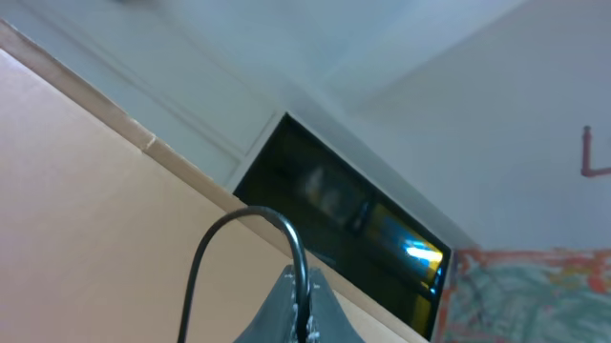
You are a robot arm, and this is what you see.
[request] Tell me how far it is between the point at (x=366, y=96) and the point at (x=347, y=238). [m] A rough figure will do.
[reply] 0.86
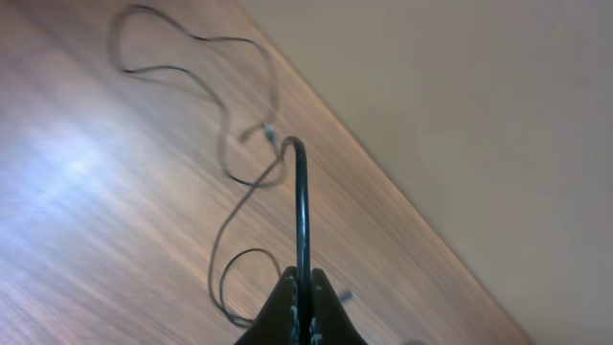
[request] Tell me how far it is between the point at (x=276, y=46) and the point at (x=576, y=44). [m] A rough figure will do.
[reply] 0.43
